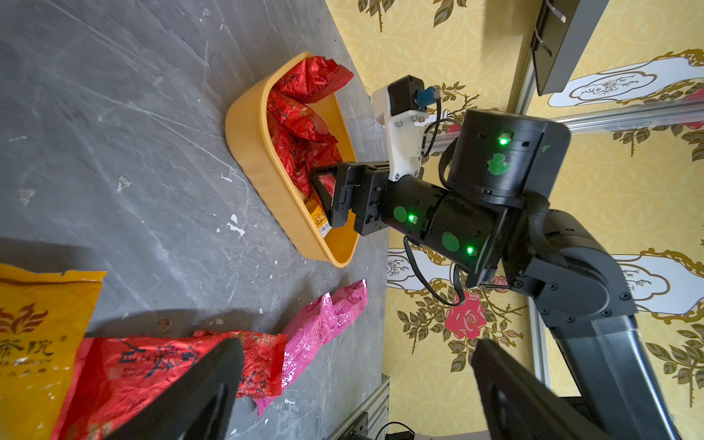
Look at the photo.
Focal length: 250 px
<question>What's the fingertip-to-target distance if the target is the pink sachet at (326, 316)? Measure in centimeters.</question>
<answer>27.2 cm</answer>
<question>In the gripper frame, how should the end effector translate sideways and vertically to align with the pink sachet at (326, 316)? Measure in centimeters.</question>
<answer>left 3.8 cm, down 19.3 cm</answer>
